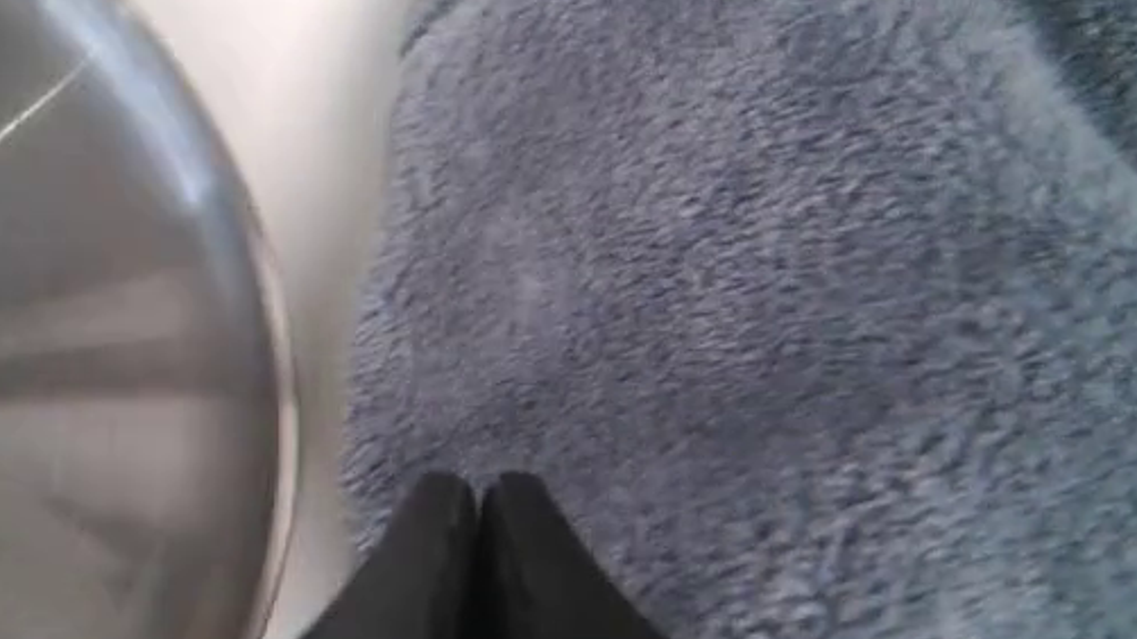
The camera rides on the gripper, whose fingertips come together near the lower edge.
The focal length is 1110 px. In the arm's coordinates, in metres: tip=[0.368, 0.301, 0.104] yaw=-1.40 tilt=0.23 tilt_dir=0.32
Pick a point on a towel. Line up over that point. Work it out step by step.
Towel: pixel (784, 254)
Spot straight below the gripper: (478, 445)
Offset right in the image ≈ 0.047 m
Offset up in the image ≈ 0.035 m
Image right, in the arm's axes = (cos(yaw), sin(yaw)) = (cos(-1.40), sin(-1.40)) = (0.170, -0.985)
Image up, in the arm's axes = (-sin(yaw), cos(yaw)) = (0.985, 0.170)
Move = offset right × image right + offset up × image up = 0.047 × (0.170, -0.985) + 0.035 × (0.985, 0.170) = (0.042, -0.040) m
Goal = tip + move = (0.368, 0.301) + (0.042, -0.040) = (0.410, 0.261) m
Distance to move = √(0.042² + (-0.040)²) = 0.058 m
Lined up before the move (within 0.02 m)? 0.058 ≥ 0.02, so no
